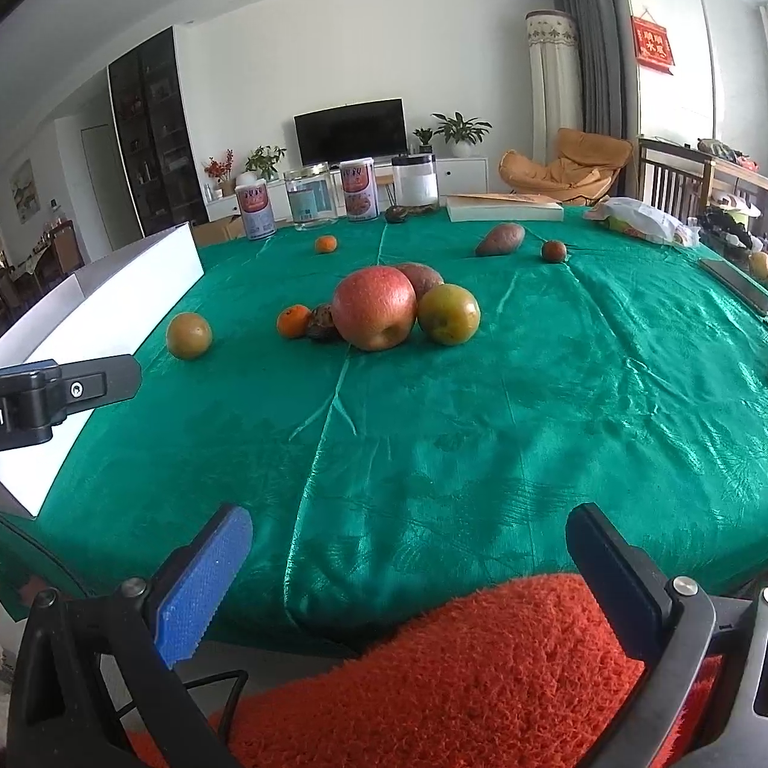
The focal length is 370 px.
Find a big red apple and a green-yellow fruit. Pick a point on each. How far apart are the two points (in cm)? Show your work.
Big red apple: at (375, 307), depth ~ 26.6 cm
Green-yellow fruit: at (448, 314), depth ~ 27.3 cm
Gap across the image ~ 5.5 cm
Depth gap = 27.3 - 26.6 = 0.7 cm
Straight-line distance = sqrt(gap across the image**2 + depth gap**2) = sqrt(5.5**2 + 0.7**2) = 5.5 cm
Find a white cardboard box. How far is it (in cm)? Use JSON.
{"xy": [100, 310], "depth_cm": 29.6}
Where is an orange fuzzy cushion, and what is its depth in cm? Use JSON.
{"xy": [462, 678], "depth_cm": 8.5}
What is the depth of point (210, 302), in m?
0.438
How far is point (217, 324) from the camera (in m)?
0.386
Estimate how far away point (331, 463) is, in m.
0.219
